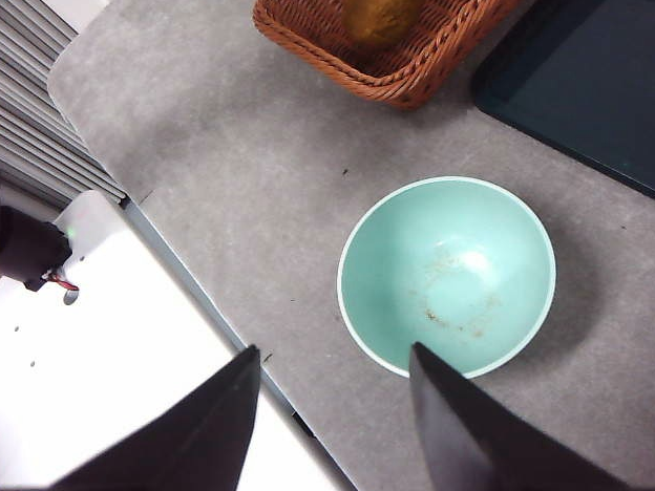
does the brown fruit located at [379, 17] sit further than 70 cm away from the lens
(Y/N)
N.

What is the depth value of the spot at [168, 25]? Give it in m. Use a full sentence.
The distance between the lens and the spot at [168, 25] is 0.566 m.

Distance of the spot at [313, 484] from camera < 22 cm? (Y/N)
N.

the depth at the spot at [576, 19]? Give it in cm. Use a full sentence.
From the viewpoint of this photo, the spot at [576, 19] is 34.8 cm away.

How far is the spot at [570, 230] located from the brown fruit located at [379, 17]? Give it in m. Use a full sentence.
The estimated distance from the brown fruit located at [379, 17] to the spot at [570, 230] is 0.214 m.

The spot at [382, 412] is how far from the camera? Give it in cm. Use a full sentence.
The spot at [382, 412] appears at a camera distance of 30.2 cm.

